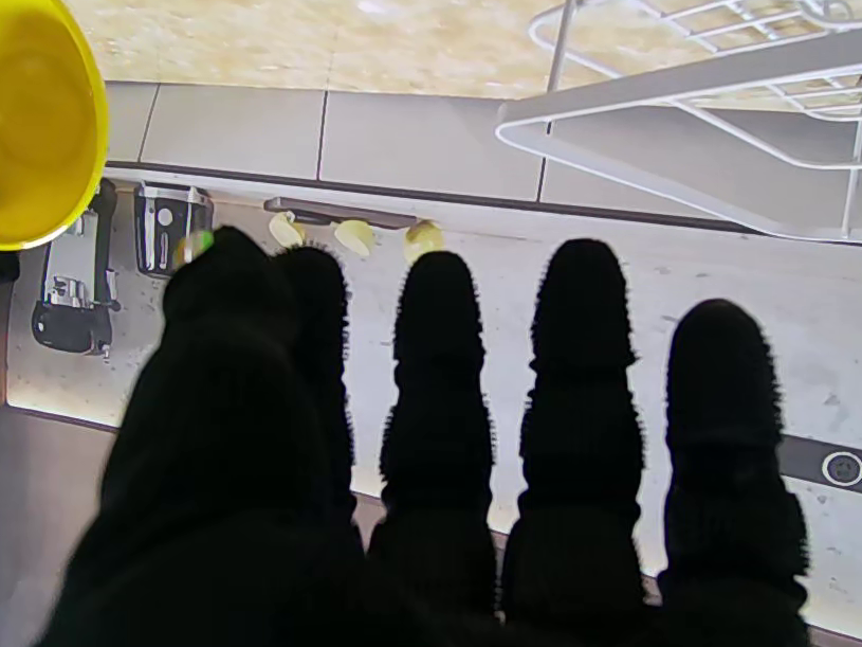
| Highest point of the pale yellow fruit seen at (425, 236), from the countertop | 5.9 inches |
